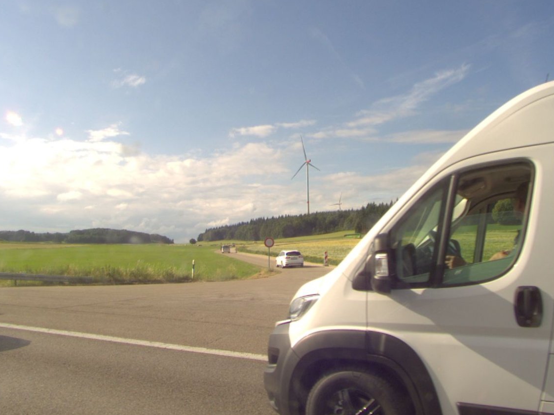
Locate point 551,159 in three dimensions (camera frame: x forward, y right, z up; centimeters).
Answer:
(280, 151, 25)

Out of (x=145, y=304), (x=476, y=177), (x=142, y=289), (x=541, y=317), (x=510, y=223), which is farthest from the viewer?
(x=142, y=289)

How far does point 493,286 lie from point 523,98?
1068 millimetres

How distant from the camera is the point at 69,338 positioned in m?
8.16

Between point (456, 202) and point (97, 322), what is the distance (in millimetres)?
8947

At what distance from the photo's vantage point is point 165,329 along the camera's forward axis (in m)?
9.18

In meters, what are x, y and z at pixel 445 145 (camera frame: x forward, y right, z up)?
(3.00, 1.00, 0.35)

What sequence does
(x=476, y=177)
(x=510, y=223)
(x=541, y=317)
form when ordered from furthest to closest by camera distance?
(x=476, y=177) → (x=510, y=223) → (x=541, y=317)

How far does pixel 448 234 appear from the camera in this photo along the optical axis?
9.70ft

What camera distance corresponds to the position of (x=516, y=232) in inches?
107

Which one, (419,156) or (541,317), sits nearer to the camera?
(541,317)

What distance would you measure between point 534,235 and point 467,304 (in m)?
0.52

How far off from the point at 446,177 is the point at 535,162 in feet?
1.57

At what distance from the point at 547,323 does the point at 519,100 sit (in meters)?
1.23

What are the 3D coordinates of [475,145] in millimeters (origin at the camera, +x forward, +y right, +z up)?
(3064, 1202, 353)

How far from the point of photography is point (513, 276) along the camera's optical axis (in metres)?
2.79

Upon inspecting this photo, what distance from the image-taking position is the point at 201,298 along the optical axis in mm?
15506

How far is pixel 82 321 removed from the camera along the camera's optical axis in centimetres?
1015

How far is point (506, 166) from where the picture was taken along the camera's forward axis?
2899 millimetres

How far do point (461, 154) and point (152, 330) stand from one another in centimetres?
733

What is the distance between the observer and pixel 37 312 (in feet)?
38.3

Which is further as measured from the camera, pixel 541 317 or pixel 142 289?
pixel 142 289

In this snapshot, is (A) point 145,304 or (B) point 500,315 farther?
(A) point 145,304
